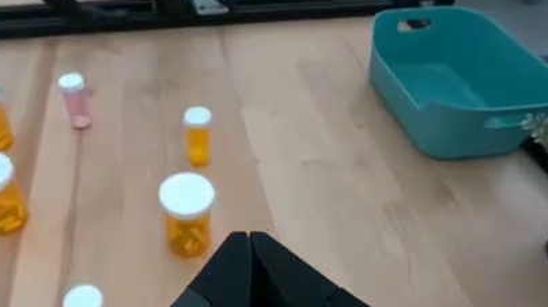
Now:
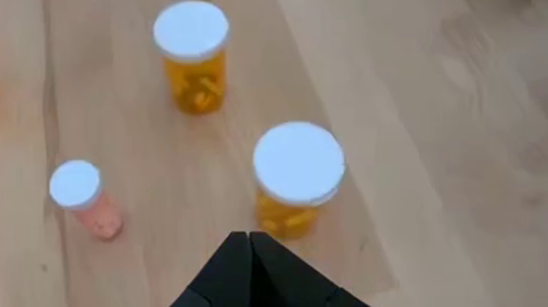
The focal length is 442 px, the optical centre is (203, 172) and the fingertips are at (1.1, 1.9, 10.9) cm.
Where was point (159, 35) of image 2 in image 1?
[163, 196]
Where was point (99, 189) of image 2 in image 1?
out of view
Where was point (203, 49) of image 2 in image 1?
[193, 211]
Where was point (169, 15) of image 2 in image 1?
[171, 182]
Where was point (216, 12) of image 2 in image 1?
[207, 184]
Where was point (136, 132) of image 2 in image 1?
[135, 266]
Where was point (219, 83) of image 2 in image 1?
[205, 235]
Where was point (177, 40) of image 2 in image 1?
[175, 201]
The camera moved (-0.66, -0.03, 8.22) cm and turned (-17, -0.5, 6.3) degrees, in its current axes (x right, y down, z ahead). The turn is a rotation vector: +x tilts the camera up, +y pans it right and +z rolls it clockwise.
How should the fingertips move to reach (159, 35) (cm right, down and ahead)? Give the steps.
In image 1: (163, 196)
Lens distortion: small
Without the rotation = (163, 196) rotated by (17, 0.5, -6.3) degrees = (161, 67)
Shift in y = 67 - 35 = 32 px
Pixels from centre = 67 - 172 = -105 px
Depth = (focal length · move down - pixels from centre · move ahead) / shift = (442 · (-0.03) - (-105) · 8.22) / 32 = (-13.26 - (-863.1)) / 32 = 849.84 / 32 = 26.6 cm
Right of the camera = (x - centre x) · depth / focal length = (159 - 203) · 26.6 / 442 = -2.6 cm
Down from the camera = (y - centre y) · depth / focal length = (35 - 172) · 26.6 / 442 = -8.2 cm
From the fingertips = (right, down, depth) - fingertips = (-2.6, -8.2, 26.6) - (1.1, 1.9, 10.9) = (-3.7, -10.1, 15.7) cm
Between the fingers? no
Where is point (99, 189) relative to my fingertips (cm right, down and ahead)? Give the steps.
In image 1: out of view, so can't triangulate
Depth by eye ≈ 22.6 cm
Right of the camera = (x - centre x) · depth / focal length = (99 - 203) · 22.6 / 442 = -5.3 cm
Down from the camera = (y - centre y) · depth / focal length = (189 - 172) · 22.6 / 442 = 0.9 cm
From the fingertips = (right, down, depth) - fingertips = (-5.3, 0.9, 22.6) - (1.1, 1.9, 10.9) = (-6.4, -1.0, 11.7) cm
Between the fingers? no
